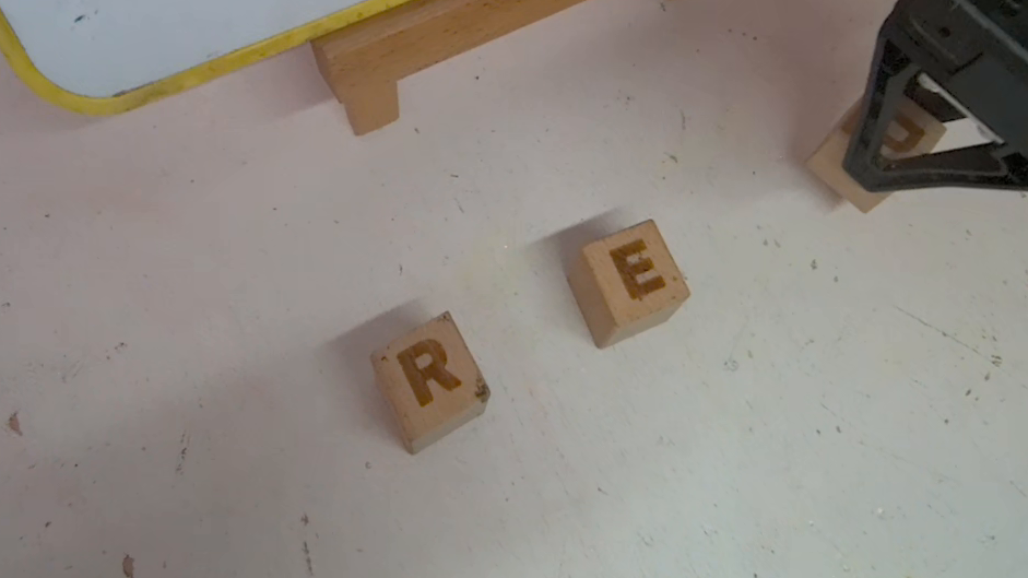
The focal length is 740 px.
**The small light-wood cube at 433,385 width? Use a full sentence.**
Width-wise, the small light-wood cube at 433,385 comes in at 0.03m.

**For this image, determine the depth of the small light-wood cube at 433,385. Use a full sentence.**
The picture puts the small light-wood cube at 433,385 at a depth of 0.23m.

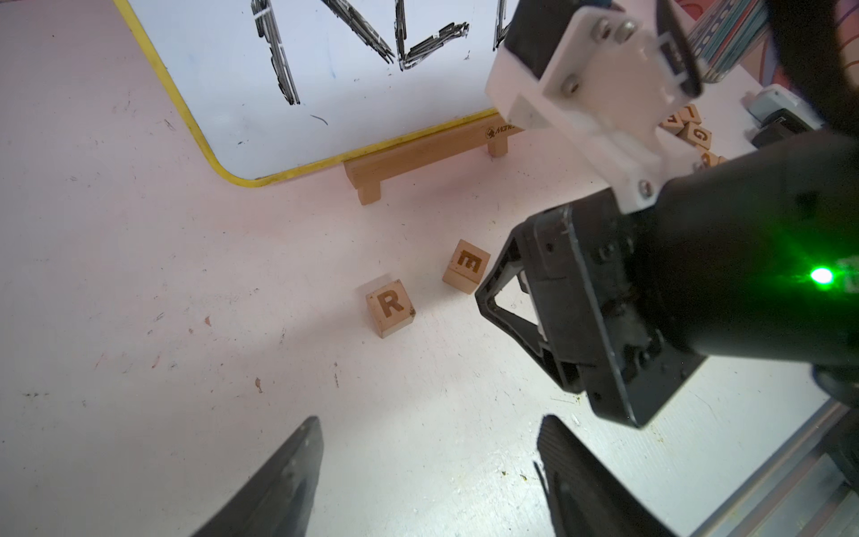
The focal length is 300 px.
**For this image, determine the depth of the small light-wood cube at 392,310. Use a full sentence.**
The picture puts the small light-wood cube at 392,310 at a depth of 0.23m.

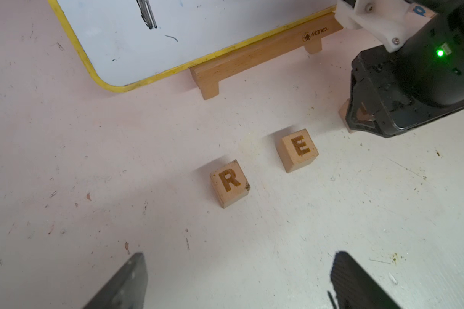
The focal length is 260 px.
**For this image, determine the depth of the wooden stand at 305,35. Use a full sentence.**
The picture puts the wooden stand at 305,35 at a depth of 0.29m.

